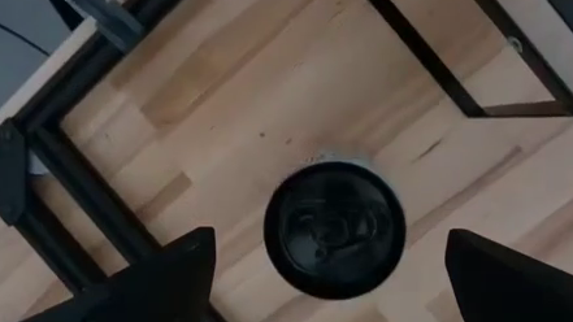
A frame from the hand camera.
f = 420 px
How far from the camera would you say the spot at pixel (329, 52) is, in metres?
Roughly 0.305 metres.
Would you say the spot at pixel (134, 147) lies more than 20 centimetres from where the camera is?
Yes.
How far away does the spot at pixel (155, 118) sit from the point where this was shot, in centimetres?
Roughly 32.8 centimetres.
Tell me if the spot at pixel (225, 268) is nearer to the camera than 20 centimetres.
No.
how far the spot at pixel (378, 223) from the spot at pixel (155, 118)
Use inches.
Roughly 8.8 inches.
